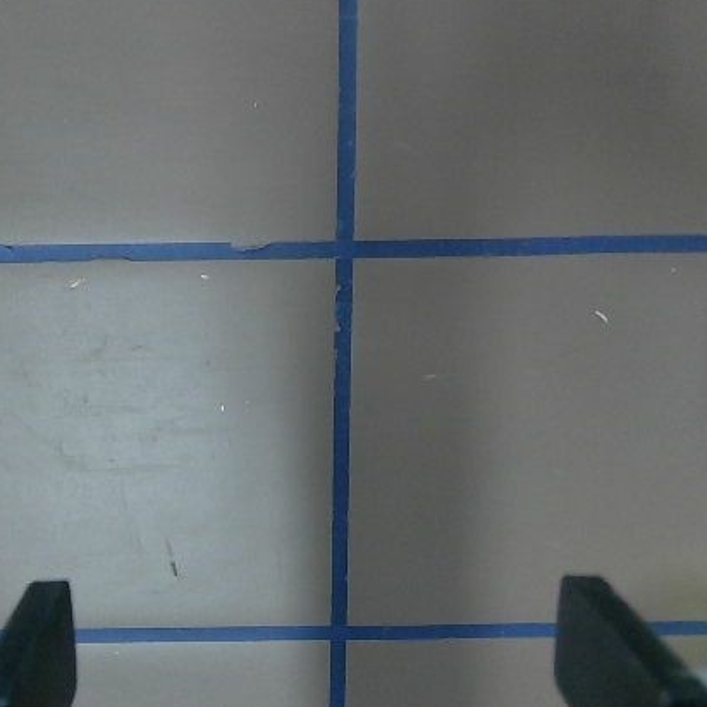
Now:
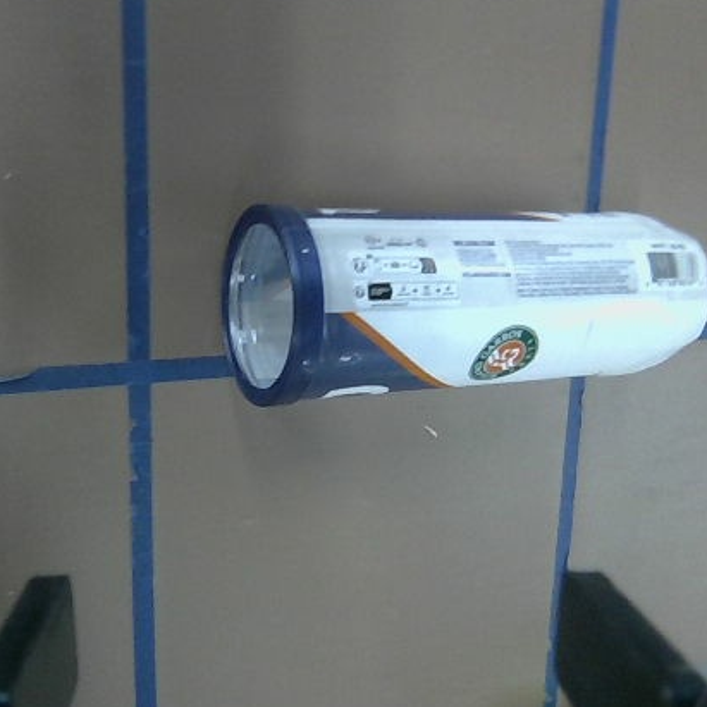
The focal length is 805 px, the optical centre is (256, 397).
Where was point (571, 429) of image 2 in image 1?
out of view
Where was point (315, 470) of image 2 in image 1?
[488, 339]
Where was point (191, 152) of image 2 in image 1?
[392, 80]
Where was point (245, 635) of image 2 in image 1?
[421, 466]
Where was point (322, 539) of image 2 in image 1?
[492, 397]
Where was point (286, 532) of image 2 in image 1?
[459, 387]
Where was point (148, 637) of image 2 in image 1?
[343, 453]
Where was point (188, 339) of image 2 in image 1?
[384, 225]
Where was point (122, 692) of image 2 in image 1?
[322, 491]
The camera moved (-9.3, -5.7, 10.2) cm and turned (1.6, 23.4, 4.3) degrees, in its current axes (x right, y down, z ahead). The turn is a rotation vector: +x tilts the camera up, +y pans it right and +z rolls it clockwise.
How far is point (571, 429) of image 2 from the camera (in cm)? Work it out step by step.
Match in image 1: out of view, so can't triangulate
Depth by eye ≈ 43.7 cm
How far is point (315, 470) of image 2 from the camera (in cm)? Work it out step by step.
Match in image 1: (488, 339)
Lens distortion: small
With the camera's turn undone = (488, 339) rotated by (-1.6, -23.4, -4.3) degrees = (149, 359)
Disparity in x = 149 − 315 = -166 px
Pixels from centre = 149 − 256 = -107 px
Depth = (focal length × move right − pixels from centre × move ahead) ÷ disparity = (805 × (-9.3) − (-107) × 10.2) ÷ (-166) = (-7486.5 − (-1091.4)) ÷ (-166) = -6395.1 ÷ (-166) = 38.5 cm
